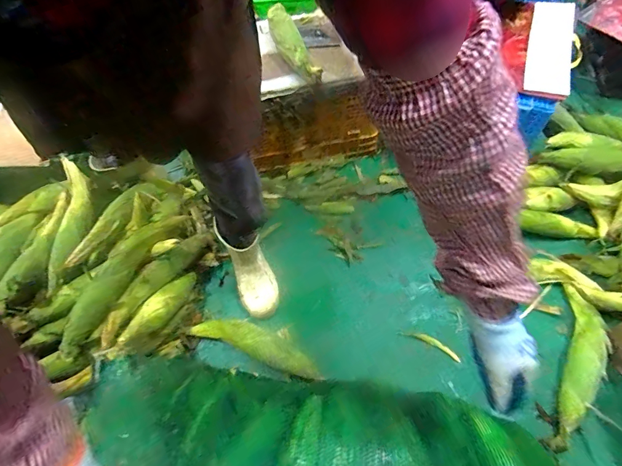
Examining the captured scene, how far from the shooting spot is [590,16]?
1.367m

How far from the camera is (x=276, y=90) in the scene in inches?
40.33

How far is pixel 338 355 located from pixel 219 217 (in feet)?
1.945

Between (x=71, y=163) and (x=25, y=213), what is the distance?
26.0cm

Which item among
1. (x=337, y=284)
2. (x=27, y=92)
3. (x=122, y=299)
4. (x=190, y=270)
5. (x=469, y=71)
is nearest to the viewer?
(x=469, y=71)

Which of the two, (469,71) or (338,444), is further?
(338,444)

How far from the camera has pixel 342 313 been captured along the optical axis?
117.9 cm

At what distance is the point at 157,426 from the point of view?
62.0 centimetres

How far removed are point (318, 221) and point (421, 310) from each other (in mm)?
422

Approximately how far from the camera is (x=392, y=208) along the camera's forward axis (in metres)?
1.212

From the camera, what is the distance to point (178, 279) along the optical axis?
102.0 cm

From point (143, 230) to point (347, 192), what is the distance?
2.133ft

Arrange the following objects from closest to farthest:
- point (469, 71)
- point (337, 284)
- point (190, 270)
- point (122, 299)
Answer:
1. point (469, 71)
2. point (122, 299)
3. point (190, 270)
4. point (337, 284)

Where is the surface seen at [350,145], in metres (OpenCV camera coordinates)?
(0.136, -0.299, 1.256)

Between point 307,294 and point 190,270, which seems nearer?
point 190,270

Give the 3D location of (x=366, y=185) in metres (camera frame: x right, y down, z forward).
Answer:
(0.191, -0.164, 1.264)

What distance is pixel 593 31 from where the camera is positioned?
4.477 ft

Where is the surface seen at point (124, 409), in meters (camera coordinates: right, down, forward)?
(-0.320, 0.303, 0.641)

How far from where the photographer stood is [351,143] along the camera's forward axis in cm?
125.4

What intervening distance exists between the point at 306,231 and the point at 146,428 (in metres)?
0.756

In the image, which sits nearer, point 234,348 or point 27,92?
point 27,92

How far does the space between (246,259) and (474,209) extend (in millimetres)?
734

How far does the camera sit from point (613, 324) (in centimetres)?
92.9
